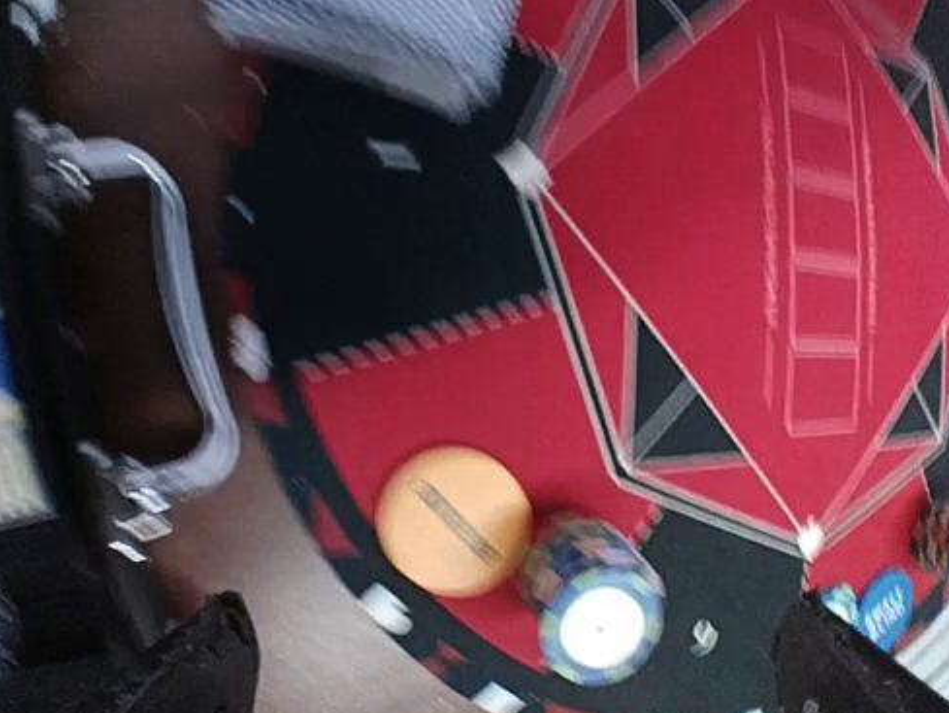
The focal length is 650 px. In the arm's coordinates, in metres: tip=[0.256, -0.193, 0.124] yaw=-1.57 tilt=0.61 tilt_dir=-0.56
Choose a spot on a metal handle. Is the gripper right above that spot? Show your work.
Metal handle: at (193, 323)
Going straight down, the gripper lands at: (398, 500)
Error right in the picture ≈ -0.063 m
Error up in the picture ≈ 0.055 m
Picture right, in the arm's axes = (cos(yaw), sin(yaw)) = (cos(-1.57), sin(-1.57)) = (0.001, -1.000)
Picture up, in the arm's axes = (-sin(yaw), cos(yaw)) = (1.000, 0.001)
Move = error right × picture right + error up × picture up = -0.063 × (0.001, -1.000) + 0.055 × (1.000, 0.001) = (0.055, 0.063) m
Target = tip + move = (0.256, -0.193) + (0.055, 0.063) = (0.311, -0.130) m
Length of the move = √(0.055² + 0.063²) = 0.084 m
Lined up (within 0.02 m)? 0.084 ≥ 0.02, so no
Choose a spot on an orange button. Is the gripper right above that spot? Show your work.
Orange button: at (451, 521)
Going straight down, the gripper lands at: (398, 500)
Error right in the picture ≈ 0.017 m
Error up in the picture ≈ -0.009 m
Picture right, in the arm's axes = (cos(yaw), sin(yaw)) = (cos(-1.57), sin(-1.57)) = (0.001, -1.000)
Picture up, in the arm's axes = (-sin(yaw), cos(yaw)) = (1.000, 0.001)
Move = error right × picture right + error up × picture up = 0.017 × (0.001, -1.000) + (-0.009) × (1.000, 0.001) = (-0.009, -0.017) m
Target = tip + move = (0.256, -0.193) + (-0.009, -0.017) = (0.247, -0.210) m
Length of the move = √((-0.009)² + (-0.017)²) = 0.019 m
Lined up (within 0.02 m)? 0.019 < 0.02, so yes
